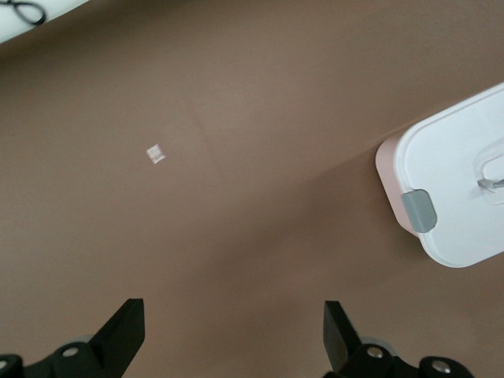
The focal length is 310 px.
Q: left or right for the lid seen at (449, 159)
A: Right
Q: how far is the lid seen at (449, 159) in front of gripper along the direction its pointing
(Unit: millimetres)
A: Approx. 289 millimeters
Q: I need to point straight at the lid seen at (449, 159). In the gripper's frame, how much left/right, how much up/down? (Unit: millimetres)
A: 296 millimeters to the right / 86 millimeters up
